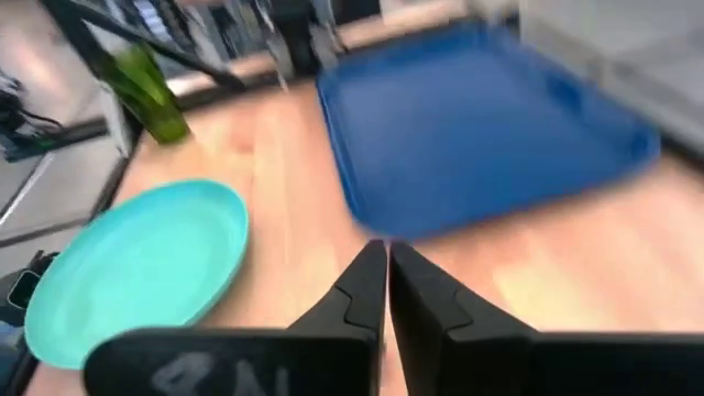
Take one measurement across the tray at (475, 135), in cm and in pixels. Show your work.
Real size ≈ 36.0 cm
Edge pixels: (336, 161), (590, 87)
Size in the image = √((590 − 336)² + (161 − 87)²) = 265 px
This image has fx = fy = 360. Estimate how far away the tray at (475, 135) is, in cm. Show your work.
Depth = focal length × real size ÷ size in the image = 360 × 36.0 ÷ 265 = 48.9 cm
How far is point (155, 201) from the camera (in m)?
0.496
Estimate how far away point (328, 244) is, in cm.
39.4
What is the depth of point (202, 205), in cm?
47.8
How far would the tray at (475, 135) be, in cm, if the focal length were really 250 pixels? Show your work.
Depth = focal length × real size ÷ size in the image = 250 × 36.0 ÷ 265 = 34.0 cm
